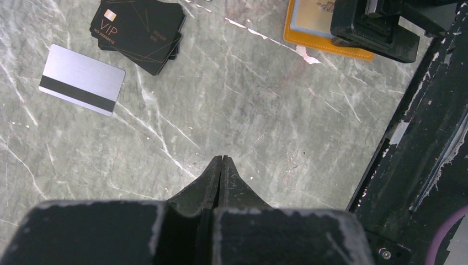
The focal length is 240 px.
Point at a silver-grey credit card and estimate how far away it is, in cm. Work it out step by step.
Pixel: (81, 80)
Opposite edges: (45, 66), (118, 94)
Size in the image = √((118 - 45)² + (94 - 66)²) = 78 px
Physical size ≈ 8.5 cm
Depth = focal length × physical size / size in the image = 240 × 8.5 / 78 = 26.2 cm
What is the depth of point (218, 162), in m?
0.13
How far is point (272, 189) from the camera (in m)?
0.28
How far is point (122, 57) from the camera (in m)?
0.26
